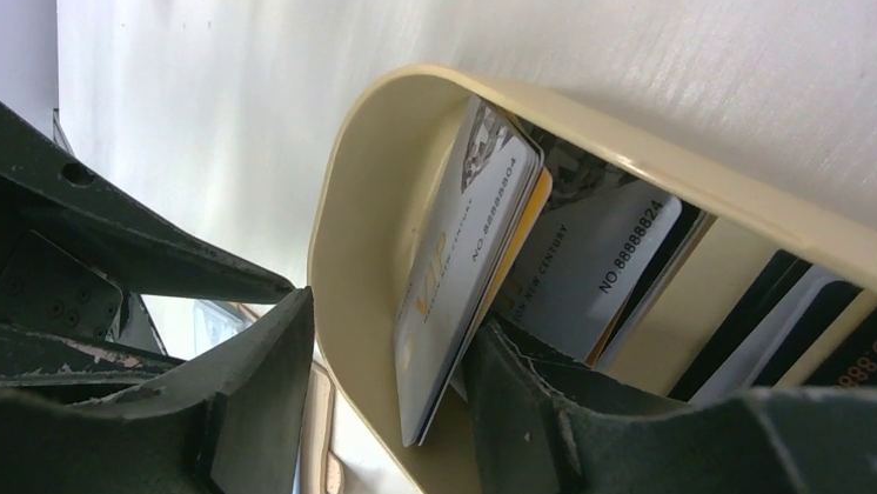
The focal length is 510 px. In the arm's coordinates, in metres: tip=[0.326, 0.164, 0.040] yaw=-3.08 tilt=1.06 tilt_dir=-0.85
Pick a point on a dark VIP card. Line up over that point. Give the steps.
Dark VIP card: pixel (855, 367)
Going straight down, the gripper lands at: (408, 292)
Offset right in the image ≈ 0.101 m
Offset up in the image ≈ 0.003 m
Image right, in the arm's axes = (cos(yaw), sin(yaw)) = (cos(-3.08), sin(-3.08)) = (-0.998, -0.062)
Image up, in the arm's axes = (-sin(yaw), cos(yaw)) = (0.062, -0.998)
Move = offset right * image right + offset up * image up = 0.101 * (-0.998, -0.062) + 0.003 * (0.062, -0.998) = (-0.101, -0.009) m
New position = tip + move = (0.326, 0.164) + (-0.101, -0.009) = (0.225, 0.155) m
Length of the move = sqrt((-0.101)^2 + (-0.009)^2) = 0.101 m
Lined up to begin with (within 0.02 m)? 0.101 >= 0.02, so no
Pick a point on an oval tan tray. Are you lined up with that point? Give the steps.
Oval tan tray: pixel (404, 118)
Going straight down, the gripper lands at: (408, 292)
Offset right in the image ≈ 0.003 m
Offset up in the image ≈ 0.052 m
Image right, in the arm's axes = (cos(yaw), sin(yaw)) = (cos(-3.08), sin(-3.08)) = (-0.998, -0.062)
Image up, in the arm's axes = (-sin(yaw), cos(yaw)) = (0.062, -0.998)
Move = offset right * image right + offset up * image up = 0.003 * (-0.998, -0.062) + 0.052 * (0.062, -0.998) = (0.000, -0.052) m
New position = tip + move = (0.326, 0.164) + (0.000, -0.052) = (0.326, 0.112) m
Length of the move = sqrt(0.000^2 + (-0.052)^2) = 0.052 m
Lined up (within 0.02 m)? 0.052 >= 0.02, so no
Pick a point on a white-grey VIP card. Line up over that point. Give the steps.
White-grey VIP card: pixel (595, 239)
Going straight down, the gripper lands at: (408, 292)
Offset right in the image ≈ 0.054 m
Offset up in the image ≈ 0.021 m
Image right, in the arm's axes = (cos(yaw), sin(yaw)) = (cos(-3.08), sin(-3.08)) = (-0.998, -0.062)
Image up, in the arm's axes = (-sin(yaw), cos(yaw)) = (0.062, -0.998)
Move = offset right * image right + offset up * image up = 0.054 * (-0.998, -0.062) + 0.021 * (0.062, -0.998) = (-0.053, -0.024) m
New position = tip + move = (0.326, 0.164) + (-0.053, -0.024) = (0.273, 0.140) m
Length of the move = sqrt((-0.053)^2 + (-0.024)^2) = 0.058 m
Lined up to begin with (within 0.02 m)? 0.058 >= 0.02, so no
